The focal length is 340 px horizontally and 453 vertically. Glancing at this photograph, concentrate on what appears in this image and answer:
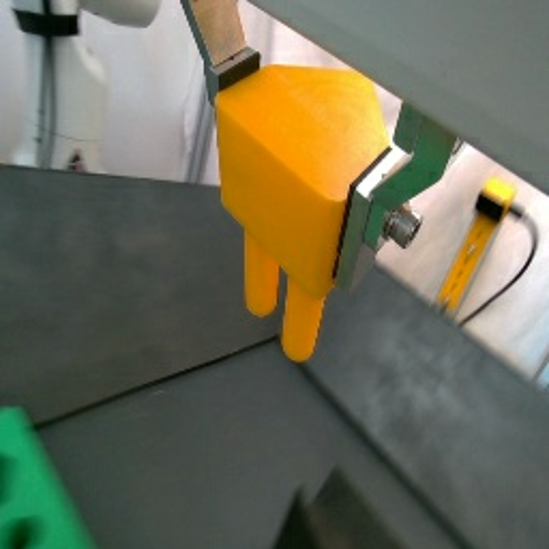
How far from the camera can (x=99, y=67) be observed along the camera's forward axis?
52.9 centimetres

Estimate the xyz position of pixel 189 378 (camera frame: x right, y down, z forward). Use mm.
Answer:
(-111, 108, 474)

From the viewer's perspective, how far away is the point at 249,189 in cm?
14.1

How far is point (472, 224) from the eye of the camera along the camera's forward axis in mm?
573

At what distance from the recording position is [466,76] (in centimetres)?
6.4

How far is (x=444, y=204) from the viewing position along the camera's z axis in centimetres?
62.7

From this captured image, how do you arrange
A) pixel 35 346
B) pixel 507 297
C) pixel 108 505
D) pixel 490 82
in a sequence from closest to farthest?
1. pixel 490 82
2. pixel 108 505
3. pixel 35 346
4. pixel 507 297

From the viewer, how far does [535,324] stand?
55.7 centimetres

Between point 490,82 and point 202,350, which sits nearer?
point 490,82

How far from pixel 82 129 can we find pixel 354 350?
1.701ft

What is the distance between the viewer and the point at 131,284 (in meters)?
0.431

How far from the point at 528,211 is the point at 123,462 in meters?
0.661

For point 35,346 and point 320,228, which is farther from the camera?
point 35,346

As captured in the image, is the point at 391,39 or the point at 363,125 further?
the point at 363,125

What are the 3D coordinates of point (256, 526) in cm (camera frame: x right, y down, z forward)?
(-1.3, 19.9, 35.4)

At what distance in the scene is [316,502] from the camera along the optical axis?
394 millimetres

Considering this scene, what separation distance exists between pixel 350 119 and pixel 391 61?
0.208ft

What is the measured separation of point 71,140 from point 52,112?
0.038 meters

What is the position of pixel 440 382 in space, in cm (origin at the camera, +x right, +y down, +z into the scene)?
(26.6, 12.3, 51.4)

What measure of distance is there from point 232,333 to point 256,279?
0.373 metres

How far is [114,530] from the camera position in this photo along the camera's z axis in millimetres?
304

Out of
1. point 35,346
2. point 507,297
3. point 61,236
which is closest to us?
point 35,346

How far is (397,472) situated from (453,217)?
36.3 cm
